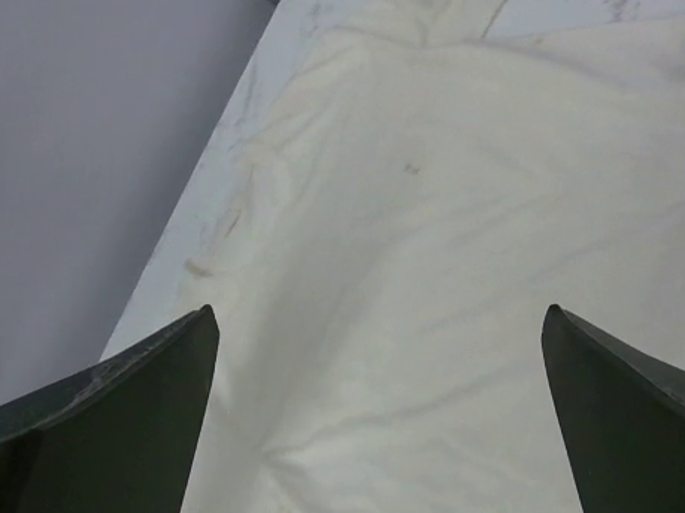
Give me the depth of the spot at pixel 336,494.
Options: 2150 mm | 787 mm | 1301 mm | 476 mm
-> 476 mm
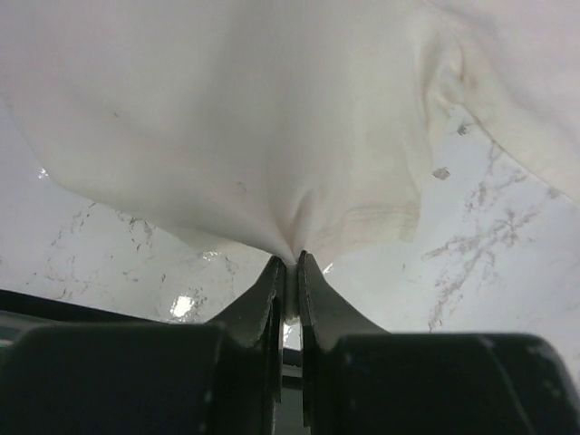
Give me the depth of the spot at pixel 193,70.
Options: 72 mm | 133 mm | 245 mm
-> 133 mm
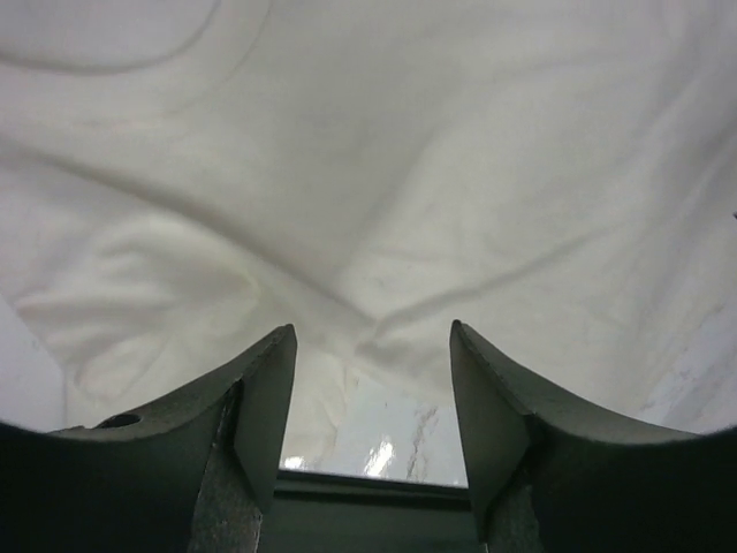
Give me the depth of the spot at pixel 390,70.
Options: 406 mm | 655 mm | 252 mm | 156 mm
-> 252 mm
